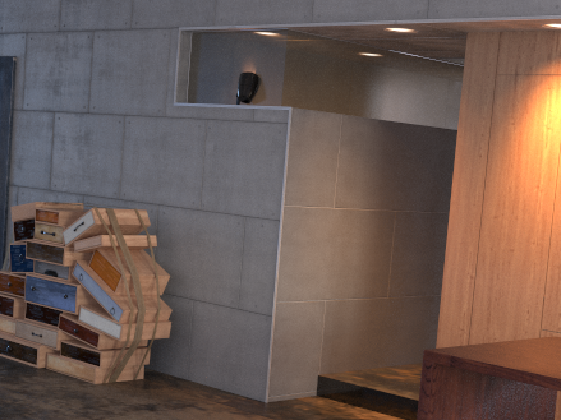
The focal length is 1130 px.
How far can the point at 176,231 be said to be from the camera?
29.2 feet

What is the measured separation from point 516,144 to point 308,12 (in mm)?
1765

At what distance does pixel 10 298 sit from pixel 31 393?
163 centimetres

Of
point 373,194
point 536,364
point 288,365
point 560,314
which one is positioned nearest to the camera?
point 536,364

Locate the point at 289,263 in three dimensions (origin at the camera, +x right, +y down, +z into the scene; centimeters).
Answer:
(7, 39, 823)

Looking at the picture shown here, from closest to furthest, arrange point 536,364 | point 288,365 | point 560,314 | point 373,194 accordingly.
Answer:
point 536,364, point 560,314, point 288,365, point 373,194

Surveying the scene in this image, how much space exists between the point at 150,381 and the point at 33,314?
3.80 feet

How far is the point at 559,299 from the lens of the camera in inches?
280

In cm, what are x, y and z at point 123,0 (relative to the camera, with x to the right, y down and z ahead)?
(-129, -171, 945)

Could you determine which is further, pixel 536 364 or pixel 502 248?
pixel 502 248

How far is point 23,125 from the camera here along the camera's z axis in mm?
10424

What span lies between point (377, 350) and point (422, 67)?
7.81 ft

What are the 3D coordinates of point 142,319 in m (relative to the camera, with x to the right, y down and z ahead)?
(-1.02, 0.81, 8.31)

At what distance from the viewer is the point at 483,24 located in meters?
7.23

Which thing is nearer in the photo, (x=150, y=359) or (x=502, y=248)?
(x=502, y=248)

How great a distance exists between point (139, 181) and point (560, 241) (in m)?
3.63

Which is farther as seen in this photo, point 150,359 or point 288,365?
point 150,359

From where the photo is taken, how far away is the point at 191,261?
879cm

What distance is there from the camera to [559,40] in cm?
718

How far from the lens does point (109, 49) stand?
9568mm

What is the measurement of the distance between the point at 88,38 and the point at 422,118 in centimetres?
291

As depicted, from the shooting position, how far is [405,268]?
9236mm

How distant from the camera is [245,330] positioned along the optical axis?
27.4 ft
